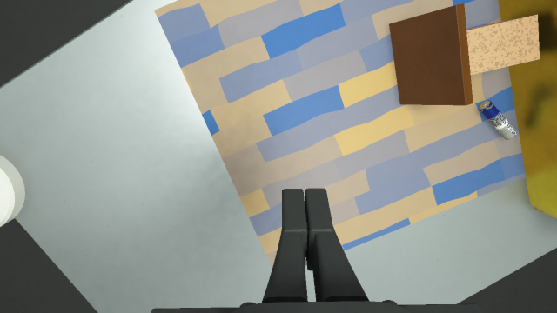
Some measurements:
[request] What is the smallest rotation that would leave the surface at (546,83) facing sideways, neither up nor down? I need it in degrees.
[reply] 0
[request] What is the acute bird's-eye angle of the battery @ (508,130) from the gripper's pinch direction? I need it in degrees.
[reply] 44
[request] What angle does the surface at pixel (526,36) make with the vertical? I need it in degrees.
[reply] 90
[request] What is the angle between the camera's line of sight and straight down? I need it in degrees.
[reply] 14
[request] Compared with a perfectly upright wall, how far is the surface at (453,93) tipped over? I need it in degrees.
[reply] 20
